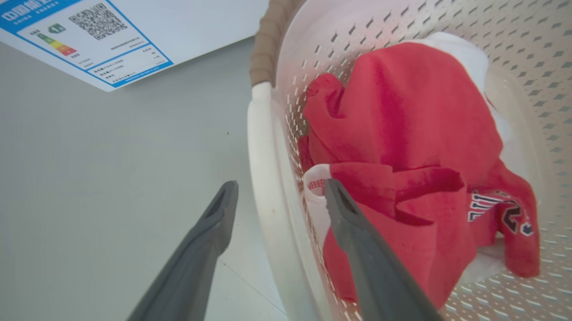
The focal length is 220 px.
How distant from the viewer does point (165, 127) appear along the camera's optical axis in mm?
236

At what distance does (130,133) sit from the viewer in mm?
236

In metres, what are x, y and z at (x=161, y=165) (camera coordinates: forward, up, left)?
(0.235, -0.013, 0.134)

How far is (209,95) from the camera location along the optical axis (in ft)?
0.758

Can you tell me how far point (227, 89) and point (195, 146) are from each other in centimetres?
7.0

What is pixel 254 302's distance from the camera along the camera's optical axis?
20.5 cm

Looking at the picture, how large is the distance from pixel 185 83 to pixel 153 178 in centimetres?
11.0

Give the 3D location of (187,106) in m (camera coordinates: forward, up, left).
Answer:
(0.234, 0.052, 0.106)

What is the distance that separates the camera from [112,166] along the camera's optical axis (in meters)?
0.237

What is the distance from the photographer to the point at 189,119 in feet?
0.767

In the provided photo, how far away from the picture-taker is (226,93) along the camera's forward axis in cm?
22.8

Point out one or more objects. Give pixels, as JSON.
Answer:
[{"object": "garment", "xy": [415, 133]}, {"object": "blue energy label", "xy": [98, 39]}]

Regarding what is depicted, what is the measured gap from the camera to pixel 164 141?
235 millimetres

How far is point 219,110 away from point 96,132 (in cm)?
14.3
